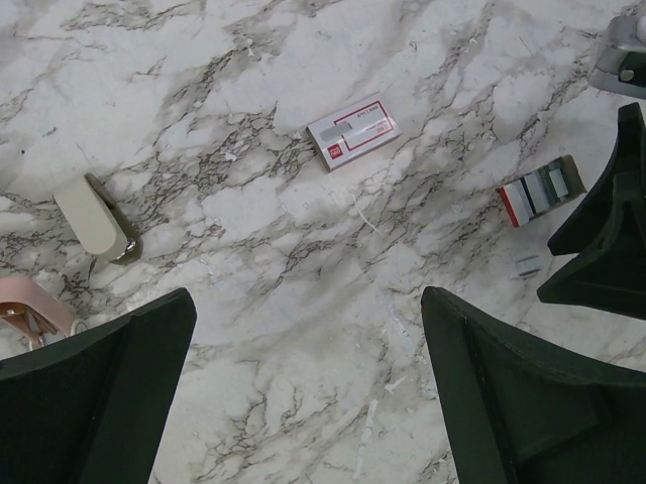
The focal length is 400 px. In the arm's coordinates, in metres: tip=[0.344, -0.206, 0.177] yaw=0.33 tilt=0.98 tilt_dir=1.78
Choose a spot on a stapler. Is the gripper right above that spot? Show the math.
Stapler: pixel (618, 73)
Going straight down, the gripper lands at: (277, 291)
Offset right in the image ~ 0.151 m
Offset up in the image ~ 0.106 m
Image right, in the arm's axes = (cos(yaw), sin(yaw)) = (cos(0.33), sin(0.33)) = (0.946, 0.324)
Image up, in the arm's axes = (-sin(yaw), cos(yaw)) = (-0.324, 0.946)
Move = offset right * image right + offset up * image up = 0.151 * (0.946, 0.324) + 0.106 * (-0.324, 0.946) = (0.109, 0.149) m
New position = tip + move = (0.344, -0.206) + (0.109, 0.149) = (0.453, -0.057) m
Length of the move = sqrt(0.109**2 + 0.149**2) = 0.185 m
Lined up (within 0.02 m)? 0.185 >= 0.02, so no
